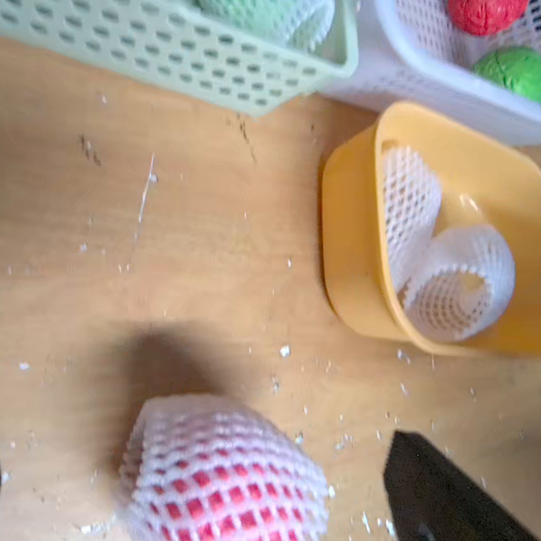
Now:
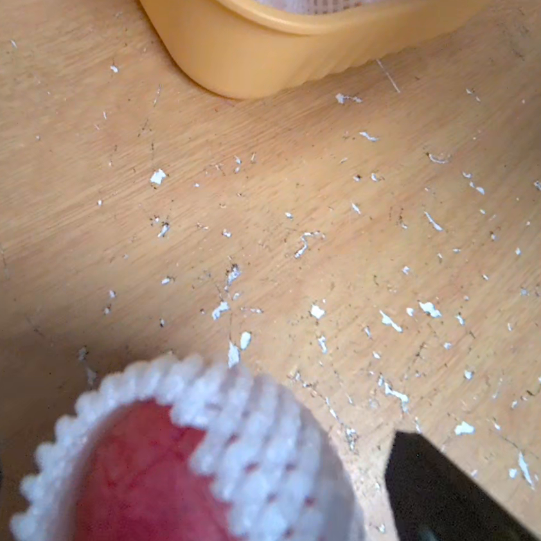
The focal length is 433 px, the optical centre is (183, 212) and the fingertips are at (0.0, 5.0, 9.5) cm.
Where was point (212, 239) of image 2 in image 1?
[297, 410]
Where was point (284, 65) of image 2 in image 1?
[387, 333]
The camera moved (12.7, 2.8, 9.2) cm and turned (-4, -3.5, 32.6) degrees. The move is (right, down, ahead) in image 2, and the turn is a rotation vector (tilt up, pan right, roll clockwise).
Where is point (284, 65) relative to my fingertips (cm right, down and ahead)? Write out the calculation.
Same point in image 1: (387, 333)
Lens distortion: small
With the camera's turn undone = (387, 333) rotated by (4, 3.5, -32.6) degrees = (443, 167)
Parallax in x = 443 − 284 = 159 px
Pixels from centre = 443 − 183 = 260 px
Depth = (focal length × move right − pixels from centre × move ahead) / parallax = (433 × 12.7 − 260 × 9.2) / 159 = (5499.1 − 2392) / 159 = 3107.1 / 159 = 19.5 cm
Right of the camera ≈ 4.5 cm
Down from the camera ≈ -6.2 cm
From the fingertips = (right, down, depth) − fingertips = (4.5, -6.2, 19.5) − (0.0, 5.0, 9.5) = (4.5, -11.2, 10.0) cm
If I closed now, would that point be between the fingertips? no
